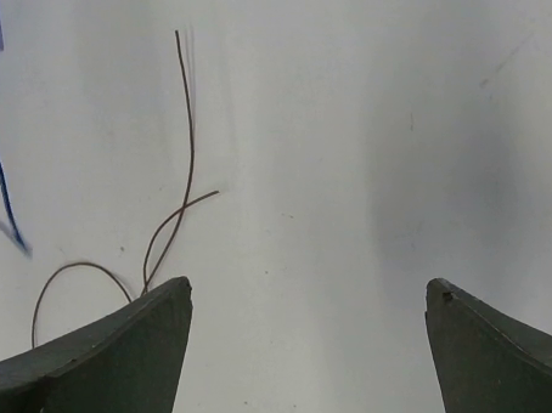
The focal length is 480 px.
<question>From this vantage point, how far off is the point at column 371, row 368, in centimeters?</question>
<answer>25.8 centimeters, roughly.</answer>
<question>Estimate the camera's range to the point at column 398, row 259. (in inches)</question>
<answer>The depth is 9.9 inches.</answer>
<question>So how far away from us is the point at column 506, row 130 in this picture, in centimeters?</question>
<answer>Its depth is about 22.3 centimeters.</answer>
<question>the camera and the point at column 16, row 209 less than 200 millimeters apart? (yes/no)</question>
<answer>No.</answer>
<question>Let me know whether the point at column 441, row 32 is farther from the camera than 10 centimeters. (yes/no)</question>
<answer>Yes.</answer>
